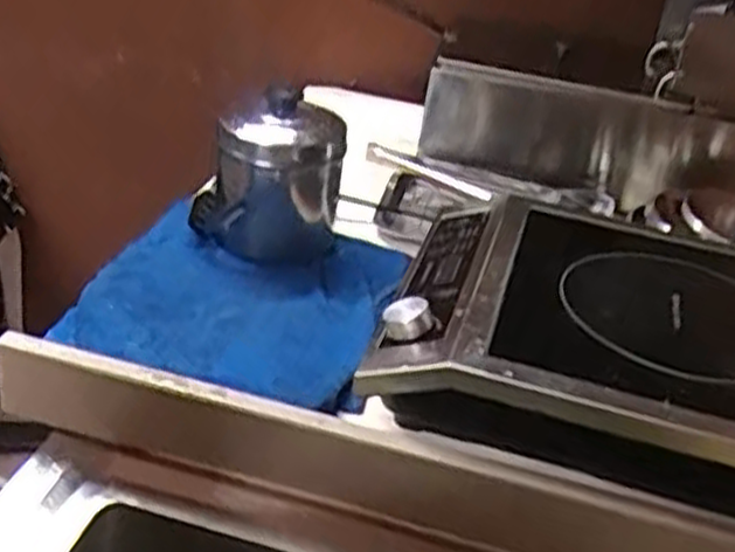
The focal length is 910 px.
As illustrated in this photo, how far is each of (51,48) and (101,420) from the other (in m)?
1.04

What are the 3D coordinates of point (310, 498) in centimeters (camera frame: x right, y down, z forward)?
(-4.6, 17.9, 73.3)

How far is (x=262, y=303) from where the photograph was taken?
92.5cm

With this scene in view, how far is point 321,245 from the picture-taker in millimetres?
1086

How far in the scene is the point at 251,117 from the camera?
3.303ft

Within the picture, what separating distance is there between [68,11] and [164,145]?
278mm

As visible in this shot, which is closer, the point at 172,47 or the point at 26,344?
the point at 26,344

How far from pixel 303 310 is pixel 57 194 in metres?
0.92

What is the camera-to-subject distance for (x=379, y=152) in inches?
51.68

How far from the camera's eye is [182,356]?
2.693 feet

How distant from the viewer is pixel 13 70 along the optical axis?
162.0cm

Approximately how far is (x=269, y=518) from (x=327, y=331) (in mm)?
228

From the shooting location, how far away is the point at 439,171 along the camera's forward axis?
121.6 cm

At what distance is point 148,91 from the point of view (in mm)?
1592

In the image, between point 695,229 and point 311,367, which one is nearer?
point 311,367

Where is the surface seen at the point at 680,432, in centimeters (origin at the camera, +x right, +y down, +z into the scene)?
(23.0, 11.4, 67.2)

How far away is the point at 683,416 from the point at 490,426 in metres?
0.14

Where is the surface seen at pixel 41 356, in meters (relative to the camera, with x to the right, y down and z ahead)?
(-0.266, 0.065, 0.741)

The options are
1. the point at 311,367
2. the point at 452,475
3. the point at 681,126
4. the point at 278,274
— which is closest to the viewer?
the point at 452,475

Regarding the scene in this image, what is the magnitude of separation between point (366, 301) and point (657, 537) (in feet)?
1.33

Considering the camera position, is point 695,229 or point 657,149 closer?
point 695,229

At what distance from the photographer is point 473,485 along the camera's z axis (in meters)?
0.70

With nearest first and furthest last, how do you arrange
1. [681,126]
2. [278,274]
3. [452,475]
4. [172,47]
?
1. [452,475]
2. [278,274]
3. [681,126]
4. [172,47]
